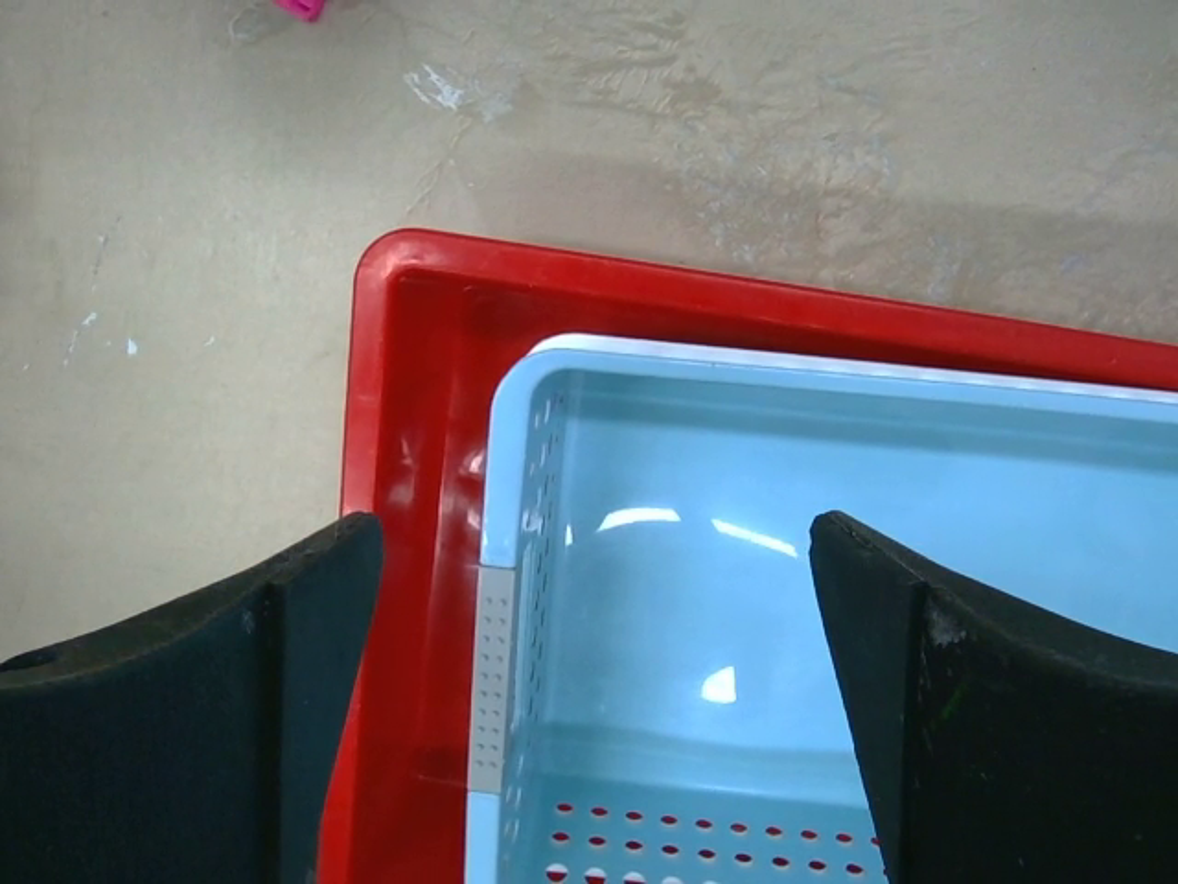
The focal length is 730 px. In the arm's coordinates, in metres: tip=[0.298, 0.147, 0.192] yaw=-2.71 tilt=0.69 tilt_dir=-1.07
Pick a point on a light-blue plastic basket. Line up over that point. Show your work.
Light-blue plastic basket: at (659, 737)
Going straight down, the gripper lands at: (617, 421)
Error right in the image ~ 0.019 m
Error up in the image ~ -0.143 m
Image right, in the arm's axes = (cos(yaw), sin(yaw)) = (cos(-2.71), sin(-2.71)) = (-0.908, -0.418)
Image up, in the arm's axes = (-sin(yaw), cos(yaw)) = (0.418, -0.908)
Move = error right * image right + error up * image up = 0.019 * (-0.908, -0.418) + (-0.143) * (0.418, -0.908) = (-0.077, 0.122) m
New position = tip + move = (0.298, 0.147) + (-0.077, 0.122) = (0.221, 0.269) m
Distance to move = sqrt((-0.077)**2 + 0.122**2) = 0.144 m
Already lined up (within 0.02 m)? 0.144 >= 0.02, so no
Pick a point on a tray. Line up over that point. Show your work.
Tray: at (451, 308)
Going straight down, the gripper lands at: (617, 421)
Error right in the image ~ -0.068 m
Error up in the image ~ 0.043 m
Image right, in the arm's axes = (cos(yaw), sin(yaw)) = (cos(-2.71), sin(-2.71)) = (-0.908, -0.418)
Image up, in the arm's axes = (-sin(yaw), cos(yaw)) = (0.418, -0.908)
Move = error right * image right + error up * image up = -0.068 * (-0.908, -0.418) + 0.043 * (0.418, -0.908) = (0.080, -0.011) m
New position = tip + move = (0.298, 0.147) + (0.080, -0.011) = (0.378, 0.136) m
Distance to move = sqrt(0.080**2 + (-0.011)**2) = 0.081 m
Already lined up (within 0.02 m)? 0.081 >= 0.02, so no
